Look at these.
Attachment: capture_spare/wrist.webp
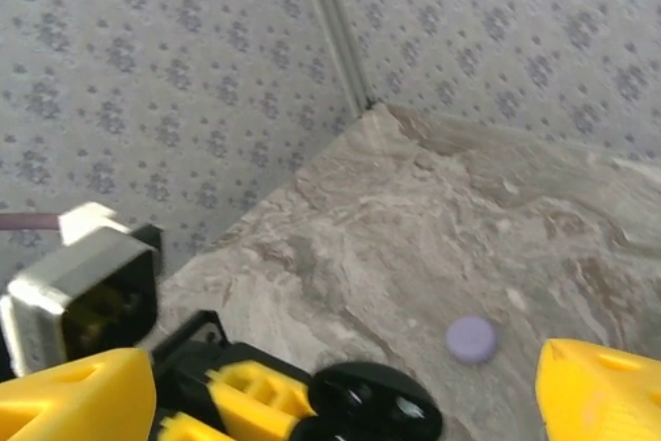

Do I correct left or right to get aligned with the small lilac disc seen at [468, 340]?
Right.

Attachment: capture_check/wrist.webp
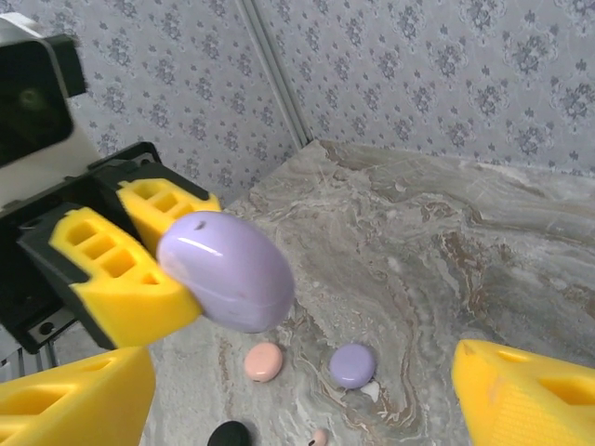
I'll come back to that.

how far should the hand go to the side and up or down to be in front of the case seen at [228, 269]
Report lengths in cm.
Left 2.2 cm and up 1.4 cm.

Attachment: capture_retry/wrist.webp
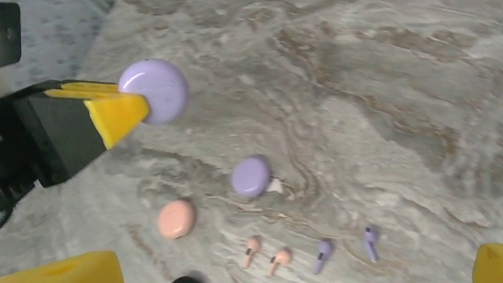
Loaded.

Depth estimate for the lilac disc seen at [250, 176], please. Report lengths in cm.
42.6 cm.

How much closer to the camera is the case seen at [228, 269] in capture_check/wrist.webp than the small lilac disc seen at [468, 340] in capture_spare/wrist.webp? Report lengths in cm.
39.8 cm.

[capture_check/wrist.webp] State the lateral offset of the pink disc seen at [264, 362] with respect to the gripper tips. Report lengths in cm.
Left 4.1 cm.

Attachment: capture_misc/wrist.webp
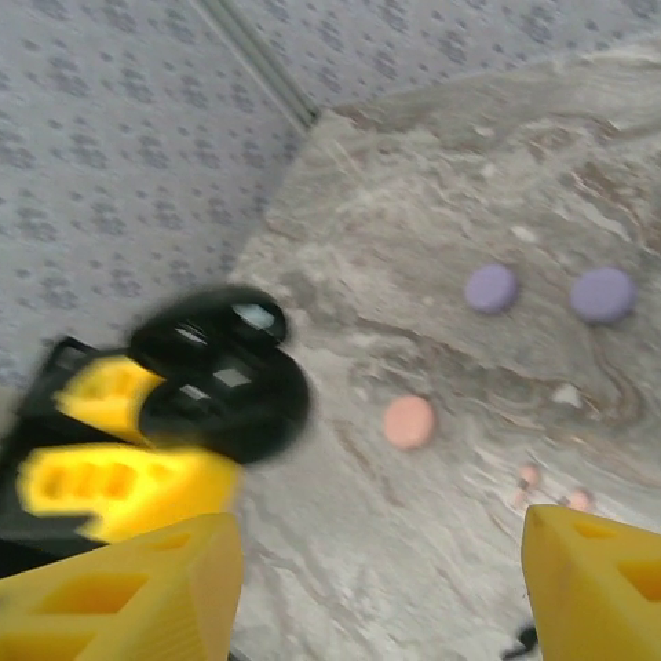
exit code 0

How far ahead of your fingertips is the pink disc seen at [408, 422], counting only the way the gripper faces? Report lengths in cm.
32.2 cm.

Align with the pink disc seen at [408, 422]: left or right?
Right.

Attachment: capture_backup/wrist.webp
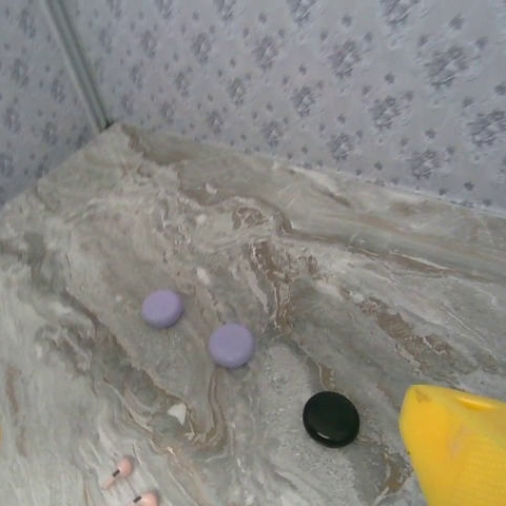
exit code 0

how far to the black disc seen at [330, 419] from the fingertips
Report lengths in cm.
31.7 cm.

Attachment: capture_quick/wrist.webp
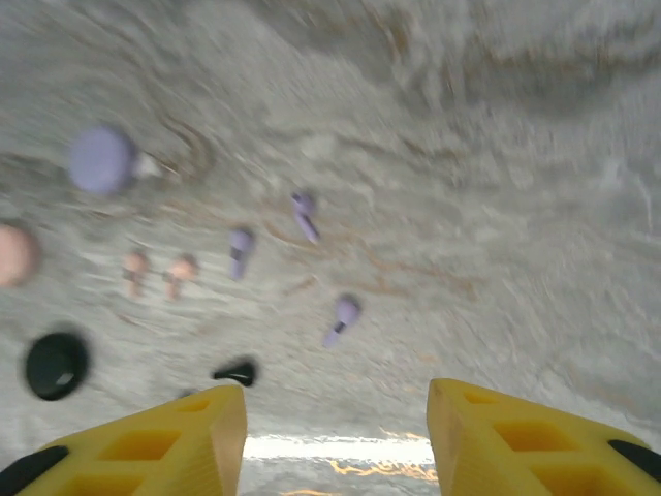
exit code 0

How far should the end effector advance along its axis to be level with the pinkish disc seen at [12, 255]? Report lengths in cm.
20.2 cm.

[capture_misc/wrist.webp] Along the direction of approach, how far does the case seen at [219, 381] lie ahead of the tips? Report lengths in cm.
5.2 cm.

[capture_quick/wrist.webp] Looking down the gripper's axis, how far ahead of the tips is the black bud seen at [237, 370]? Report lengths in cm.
13.4 cm.

